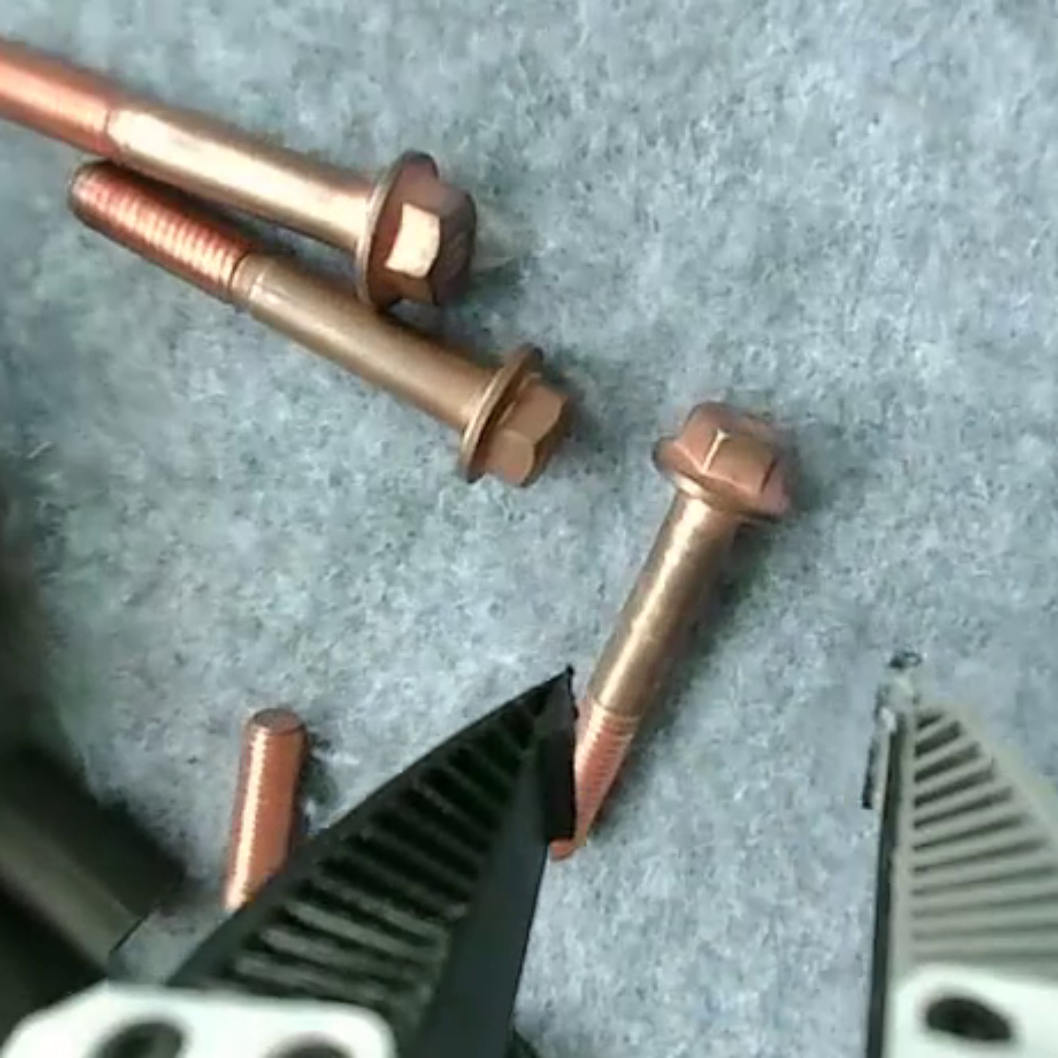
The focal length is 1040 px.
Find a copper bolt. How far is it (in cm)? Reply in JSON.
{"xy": [509, 415], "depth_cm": 13.7}
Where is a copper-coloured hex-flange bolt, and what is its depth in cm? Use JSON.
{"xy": [405, 228], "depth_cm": 13.1}
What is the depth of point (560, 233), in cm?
14.3
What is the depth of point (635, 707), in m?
0.152
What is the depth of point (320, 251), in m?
0.145
